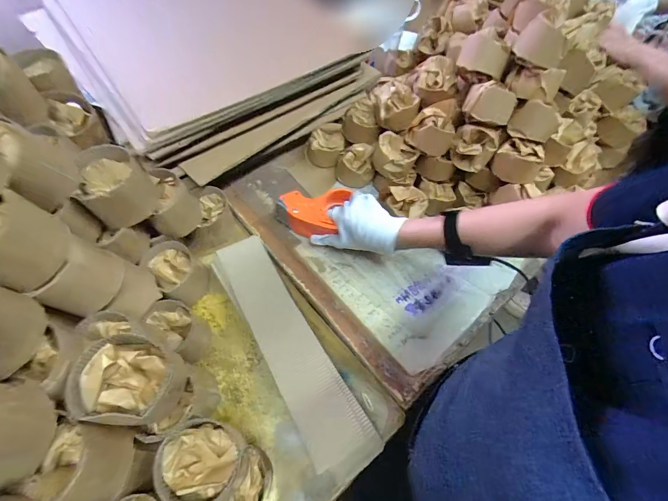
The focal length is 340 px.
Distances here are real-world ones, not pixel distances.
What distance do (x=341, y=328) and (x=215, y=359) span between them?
201 mm

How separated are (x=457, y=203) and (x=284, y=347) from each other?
1.373 ft

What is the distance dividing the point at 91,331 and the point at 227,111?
37.0 centimetres

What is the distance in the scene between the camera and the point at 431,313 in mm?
586

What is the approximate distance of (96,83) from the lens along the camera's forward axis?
24.90 inches

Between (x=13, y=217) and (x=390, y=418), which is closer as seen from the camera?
(x=13, y=217)

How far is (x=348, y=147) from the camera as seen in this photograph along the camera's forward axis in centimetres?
68.3

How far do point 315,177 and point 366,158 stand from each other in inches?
5.04

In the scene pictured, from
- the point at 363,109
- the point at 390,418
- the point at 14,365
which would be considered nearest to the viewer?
the point at 14,365

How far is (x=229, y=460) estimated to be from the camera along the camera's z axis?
0.36 meters

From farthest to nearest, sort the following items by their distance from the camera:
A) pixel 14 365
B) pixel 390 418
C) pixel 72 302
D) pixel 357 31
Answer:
pixel 357 31
pixel 390 418
pixel 72 302
pixel 14 365

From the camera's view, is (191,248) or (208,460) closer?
(208,460)

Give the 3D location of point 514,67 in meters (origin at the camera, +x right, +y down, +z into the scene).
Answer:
(0.292, -0.298, 0.549)

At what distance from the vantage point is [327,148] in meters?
0.71

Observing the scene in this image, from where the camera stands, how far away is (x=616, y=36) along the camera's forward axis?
78.6cm

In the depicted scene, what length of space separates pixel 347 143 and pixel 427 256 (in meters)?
0.29

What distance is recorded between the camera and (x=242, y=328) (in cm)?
55.6

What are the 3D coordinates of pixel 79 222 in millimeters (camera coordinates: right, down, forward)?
(-310, -35, 411)

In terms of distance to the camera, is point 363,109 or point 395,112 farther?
point 363,109

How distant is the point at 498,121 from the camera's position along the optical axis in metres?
0.58

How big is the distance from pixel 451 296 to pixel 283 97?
0.47 metres

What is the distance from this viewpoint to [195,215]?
565 mm

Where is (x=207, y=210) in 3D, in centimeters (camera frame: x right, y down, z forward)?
(-22.6, -7.3, 60.5)
